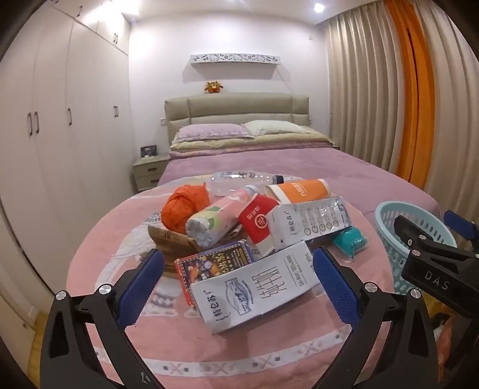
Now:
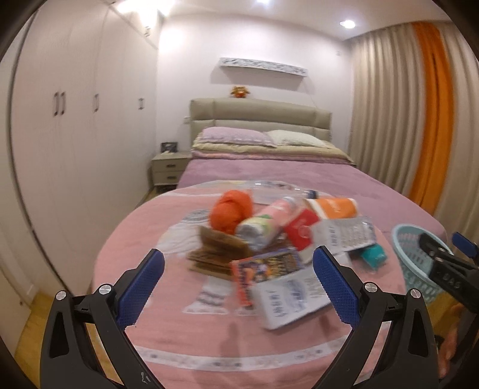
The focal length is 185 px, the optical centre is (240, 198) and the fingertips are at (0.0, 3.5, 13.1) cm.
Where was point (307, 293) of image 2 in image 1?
[255, 293]
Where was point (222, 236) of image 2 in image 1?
[169, 234]
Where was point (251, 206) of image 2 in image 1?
[207, 199]
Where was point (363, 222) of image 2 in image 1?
[333, 204]
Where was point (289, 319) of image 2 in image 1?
[233, 323]
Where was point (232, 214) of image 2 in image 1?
[182, 210]
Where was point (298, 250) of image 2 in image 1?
[254, 242]
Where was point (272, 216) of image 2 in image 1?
[224, 207]
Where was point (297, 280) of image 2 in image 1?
[241, 278]
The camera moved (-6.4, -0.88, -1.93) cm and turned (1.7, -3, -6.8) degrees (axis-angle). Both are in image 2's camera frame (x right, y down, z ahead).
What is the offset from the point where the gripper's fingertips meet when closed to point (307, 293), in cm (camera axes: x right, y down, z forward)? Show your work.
Match in image 1: (255, 293)
Lens distortion: too large to triangulate
Estimated depth: about 17.9 cm
Right of the camera: about 7.6 cm
Down from the camera: about 10.7 cm
From the fingertips = (right, down, depth) - fingertips = (7.6, 10.7, 17.9) - (0.0, 3.5, 13.1) = (7.6, 7.2, 4.8) cm
Between the fingers? no
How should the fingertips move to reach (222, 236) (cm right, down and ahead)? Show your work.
Match in image 1: (169, 234)
Lens distortion: too large to triangulate
Estimated depth: about 25.4 cm
Right of the camera = (x - centre x) * depth / focal length = (222 - 240) * 25.4 / 185 = -2.5 cm
Down from the camera = (y - centre y) * depth / focal length = (236 - 198) * 25.4 / 185 = 5.2 cm
From the fingertips = (right, down, depth) - fingertips = (-2.5, 5.2, 25.4) - (0.0, 3.5, 13.1) = (-2.5, 1.7, 12.3) cm
Between the fingers? no
